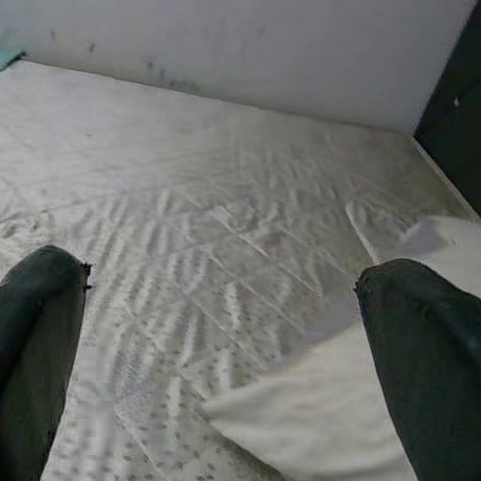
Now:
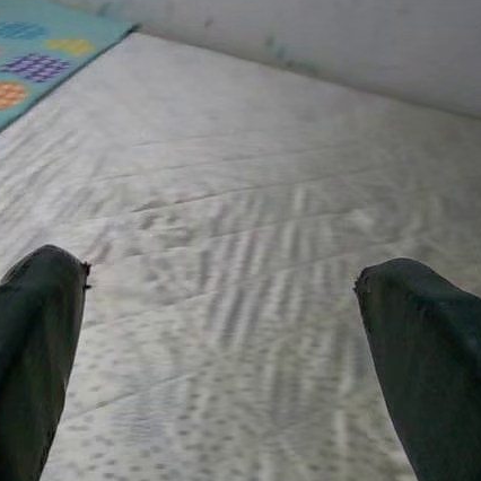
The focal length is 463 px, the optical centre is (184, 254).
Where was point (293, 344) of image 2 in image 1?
[141, 326]
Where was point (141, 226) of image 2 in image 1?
[3, 235]
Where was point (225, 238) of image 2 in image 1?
[85, 240]
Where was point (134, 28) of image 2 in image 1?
[19, 56]
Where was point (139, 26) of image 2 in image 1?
[24, 54]
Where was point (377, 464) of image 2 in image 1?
[205, 420]
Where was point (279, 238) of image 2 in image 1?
[139, 236]
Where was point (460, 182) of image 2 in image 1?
[317, 177]
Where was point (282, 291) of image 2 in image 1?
[136, 282]
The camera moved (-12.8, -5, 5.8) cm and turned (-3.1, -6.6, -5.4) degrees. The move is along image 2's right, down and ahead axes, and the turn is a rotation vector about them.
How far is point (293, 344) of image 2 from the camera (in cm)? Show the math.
Same point in image 1: (141, 326)
Lens distortion: small
With the camera's turn undone = (141, 326) rotated by (3.1, 6.6, 5.4) degrees = (189, 298)
Parallax in x = 189 - 293 = -104 px
Pixels from centre = 189 - 184 = 5 px
Depth = (focal length * move right - pixels from centre * move ahead) / parallax = (463 * (-12.8) - 5 * 5.8) / (-104) = (-5926.4 - 29) / (-104) = -5955.4 / (-104) = 57.3 cm
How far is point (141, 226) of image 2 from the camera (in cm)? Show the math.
Same point in image 1: (3, 235)
Lens distortion: small
With the camera's turn undone = (3, 235) rotated by (3.1, 6.6, 5.4) degrees = (65, 197)
Parallax in x = 65 - 141 = -76 px
Pixels from centre = 65 - 184 = -119 px
Depth = (focal length * move right - pixels from centre * move ahead) / parallax = (463 * (-12.8) - (-119) * 5.8) / (-76) = (-5926.4 - (-690.2)) / (-76) = -5236.2 / (-76) = 68.9 cm
